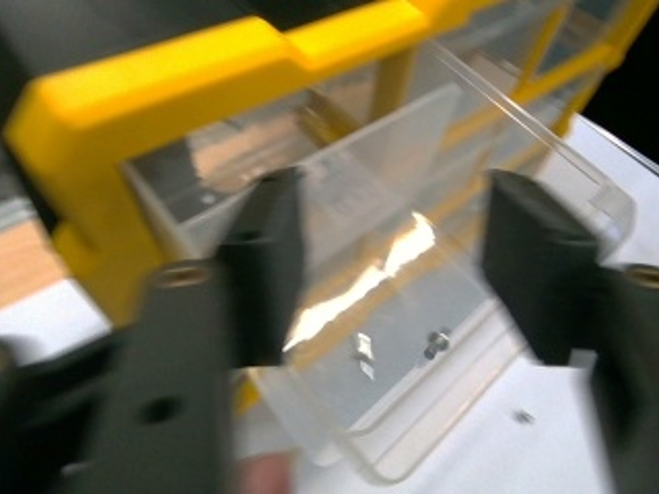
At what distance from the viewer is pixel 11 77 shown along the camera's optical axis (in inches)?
4.64

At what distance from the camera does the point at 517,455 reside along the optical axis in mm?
363

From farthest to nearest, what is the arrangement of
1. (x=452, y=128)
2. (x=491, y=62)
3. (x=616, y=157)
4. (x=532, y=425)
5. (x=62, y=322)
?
(x=616, y=157), (x=62, y=322), (x=532, y=425), (x=491, y=62), (x=452, y=128)

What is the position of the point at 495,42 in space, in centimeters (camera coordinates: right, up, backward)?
(7.9, 9.8, -20.6)

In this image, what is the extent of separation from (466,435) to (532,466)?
0.060m

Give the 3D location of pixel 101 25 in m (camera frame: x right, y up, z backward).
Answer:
(-0.058, 0.057, -0.119)

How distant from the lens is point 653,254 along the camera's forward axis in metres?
0.493

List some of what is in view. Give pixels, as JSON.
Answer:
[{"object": "clear drawer", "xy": [396, 340]}]

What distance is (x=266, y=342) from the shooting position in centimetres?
8.8

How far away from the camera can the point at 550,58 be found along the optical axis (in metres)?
0.291

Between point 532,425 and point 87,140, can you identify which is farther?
point 532,425

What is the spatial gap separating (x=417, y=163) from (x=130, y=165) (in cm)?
10.7

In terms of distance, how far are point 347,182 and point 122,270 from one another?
79 millimetres

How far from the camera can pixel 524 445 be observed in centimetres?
36.8

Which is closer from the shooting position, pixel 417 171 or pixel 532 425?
pixel 417 171

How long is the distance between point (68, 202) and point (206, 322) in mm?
69

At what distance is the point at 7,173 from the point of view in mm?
1329

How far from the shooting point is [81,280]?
13.9 centimetres
